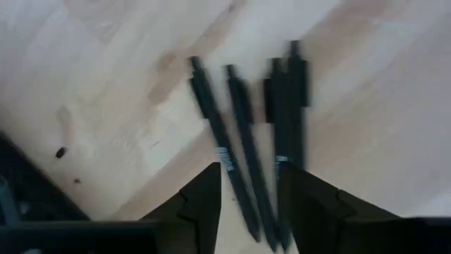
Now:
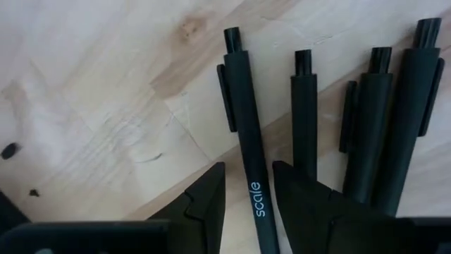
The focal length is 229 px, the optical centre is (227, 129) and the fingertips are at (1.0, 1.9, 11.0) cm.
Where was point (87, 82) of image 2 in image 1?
[108, 101]
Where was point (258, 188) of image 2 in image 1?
[226, 151]
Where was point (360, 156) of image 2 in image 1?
[278, 125]
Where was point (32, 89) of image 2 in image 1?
[74, 109]
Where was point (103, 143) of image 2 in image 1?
[120, 140]
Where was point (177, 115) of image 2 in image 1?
[165, 114]
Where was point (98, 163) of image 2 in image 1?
[118, 154]
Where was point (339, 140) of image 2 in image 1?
[265, 116]
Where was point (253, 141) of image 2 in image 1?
[218, 123]
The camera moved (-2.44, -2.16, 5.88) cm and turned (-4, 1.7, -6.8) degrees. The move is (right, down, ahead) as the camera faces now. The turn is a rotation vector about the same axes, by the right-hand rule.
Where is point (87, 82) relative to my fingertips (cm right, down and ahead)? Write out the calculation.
Same point in image 1: (108, 101)
Lens distortion: small
Corrected for the turn = (108, 101) rotated by (4, -1.7, 6.8) degrees = (103, 69)
Shift in x = 103 − 87 = 16 px
Pixels from centre = 103 − 227 = -124 px
Depth = (focal length × move right − pixels from centre × move ahead) ÷ shift = (229 × (-2.44) − (-124) × 5.88) ÷ 16 = (-558.76 − (-729.12)) ÷ 16 = 170.36 ÷ 16 = 10.6 cm
Right of the camera = (x − centre x) × depth ÷ focal length = (87 − 227) × 10.6 ÷ 229 = -6.5 cm
Down from the camera = (y − centre y) × depth ÷ focal length = (82 − 129) × 10.6 ÷ 229 = -2.2 cm
From the fingertips = (right, down, depth) − fingertips = (-6.5, -2.2, 10.6) − (1.0, 1.9, 11.0) = (-7.5, -4.1, -0.4) cm
Between the fingers? no
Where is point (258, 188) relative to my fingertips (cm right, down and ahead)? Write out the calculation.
Same point in image 1: (226, 151)
Lens distortion: small
Corrected for the turn = (226, 151) rotated by (4, -1.7, 6.8) degrees = (218, 134)
Shift in y = 134 − 188 = -54 px
Pixels from centre = 134 − 129 = 5 px
Depth = (focal length × move down − pixels from centre × move ahead) ÷ shift = (229 × (-2.16) − 5 × 5.88) ÷ (-54) = (-494.64 − 29.4) ÷ (-54) = -524.04 ÷ (-54) = 9.7 cm
Right of the camera = (x − centre x) × depth ÷ focal length = (258 − 227) × 9.7 ÷ 229 = 1.3 cm
Down from the camera = (y − centre y) × depth ÷ focal length = (188 − 129) × 9.7 ÷ 229 = 2.5 cm
From the fingertips = (right, down, depth) − fingertips = (1.3, 2.5, 9.7) − (1.0, 1.9, 11.0) = (0.3, 0.6, -1.3) cm
Between the fingers? yes
